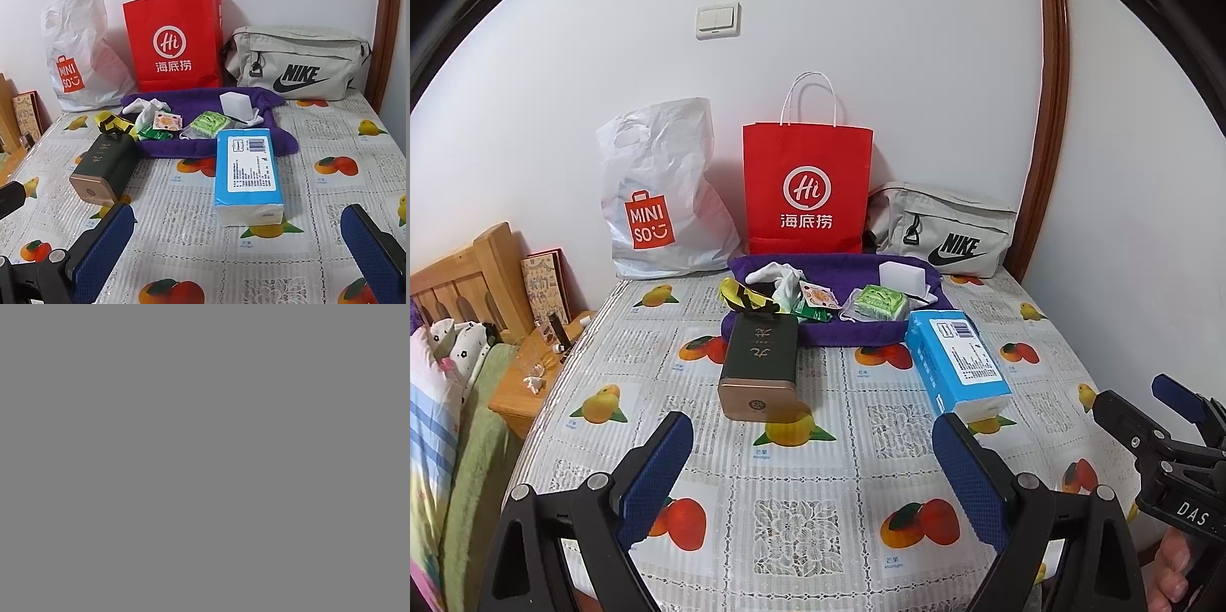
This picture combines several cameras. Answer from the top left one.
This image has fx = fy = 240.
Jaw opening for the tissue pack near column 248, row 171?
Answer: Probably around 3.5 inches.
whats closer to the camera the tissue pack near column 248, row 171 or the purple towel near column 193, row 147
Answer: Going with the tissue pack.
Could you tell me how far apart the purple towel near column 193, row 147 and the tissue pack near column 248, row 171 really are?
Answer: 5.4 inches
